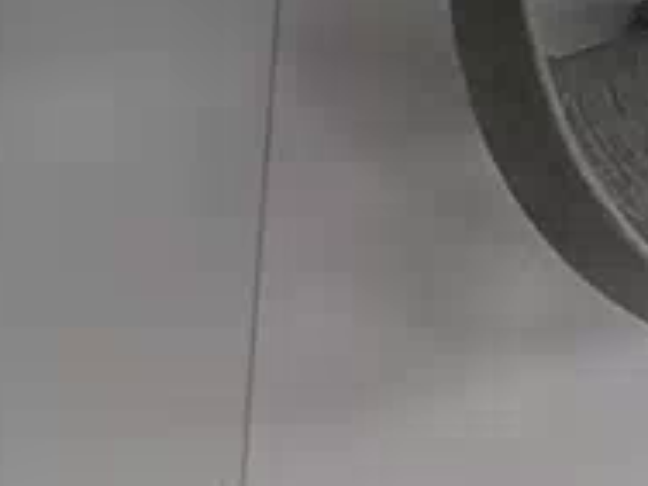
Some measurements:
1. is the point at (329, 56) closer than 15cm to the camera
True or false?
false
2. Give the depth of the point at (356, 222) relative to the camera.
roughly 36.6cm
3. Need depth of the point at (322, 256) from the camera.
roughly 36.4cm
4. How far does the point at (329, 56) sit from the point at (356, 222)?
roughly 8.1cm
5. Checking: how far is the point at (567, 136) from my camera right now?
roughly 24.0cm
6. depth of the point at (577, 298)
roughly 38.5cm
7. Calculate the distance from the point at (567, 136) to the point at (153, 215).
roughly 19.2cm
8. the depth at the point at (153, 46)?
roughly 35.0cm
